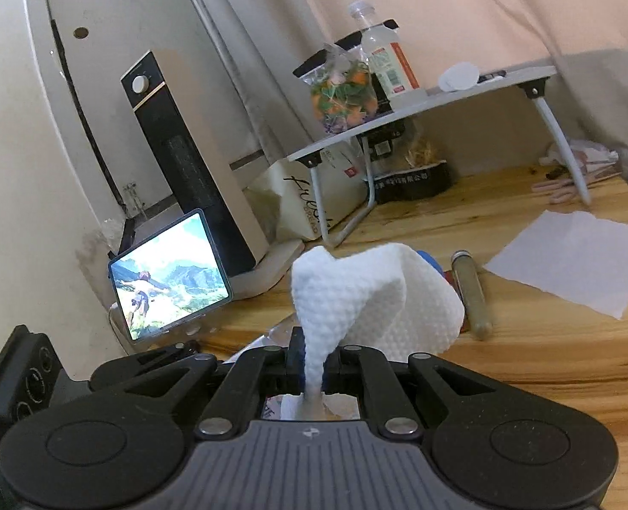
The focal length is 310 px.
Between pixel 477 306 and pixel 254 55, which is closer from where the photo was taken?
pixel 477 306

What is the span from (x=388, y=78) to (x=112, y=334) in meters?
0.680

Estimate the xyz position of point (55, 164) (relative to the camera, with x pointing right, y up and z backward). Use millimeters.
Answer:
(-523, 188, -462)

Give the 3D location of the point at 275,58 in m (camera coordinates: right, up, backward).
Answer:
(-0.094, 0.487, -0.673)

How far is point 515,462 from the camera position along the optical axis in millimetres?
39

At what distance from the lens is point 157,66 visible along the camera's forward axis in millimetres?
464

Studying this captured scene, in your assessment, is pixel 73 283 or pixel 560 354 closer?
pixel 560 354

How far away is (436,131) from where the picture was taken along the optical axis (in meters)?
0.611

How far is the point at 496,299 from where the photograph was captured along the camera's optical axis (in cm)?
28.5

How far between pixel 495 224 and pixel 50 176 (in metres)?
0.805

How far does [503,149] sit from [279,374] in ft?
2.214

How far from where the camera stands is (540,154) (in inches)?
20.20

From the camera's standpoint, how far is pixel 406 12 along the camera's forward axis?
1.649ft

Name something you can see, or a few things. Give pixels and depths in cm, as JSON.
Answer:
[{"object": "slim capped tube", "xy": [470, 296], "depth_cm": 28.0}, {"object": "lit tablet", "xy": [171, 274], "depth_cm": 50.4}, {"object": "flat white sheet", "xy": [571, 261], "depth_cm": 26.3}]

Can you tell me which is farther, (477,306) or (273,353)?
(477,306)

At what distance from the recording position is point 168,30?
0.645 metres

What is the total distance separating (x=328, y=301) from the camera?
0.098 meters

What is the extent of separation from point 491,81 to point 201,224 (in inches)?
18.77
